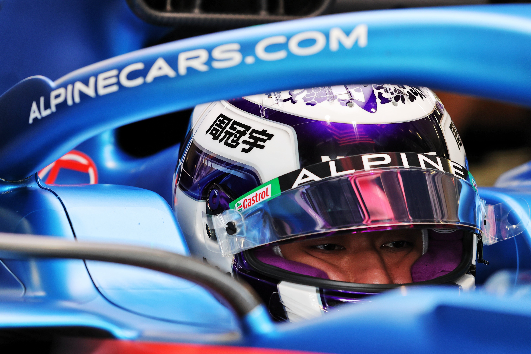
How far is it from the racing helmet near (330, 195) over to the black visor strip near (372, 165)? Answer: 0.047 m.
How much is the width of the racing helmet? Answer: 0.289 m.
